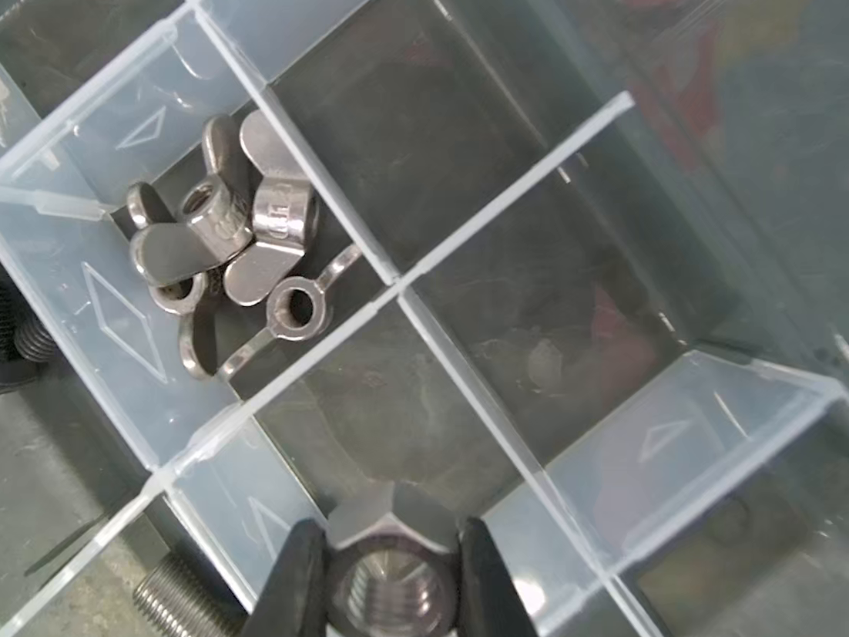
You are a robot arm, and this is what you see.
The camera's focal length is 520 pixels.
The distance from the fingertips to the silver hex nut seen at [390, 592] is 0.8 cm.
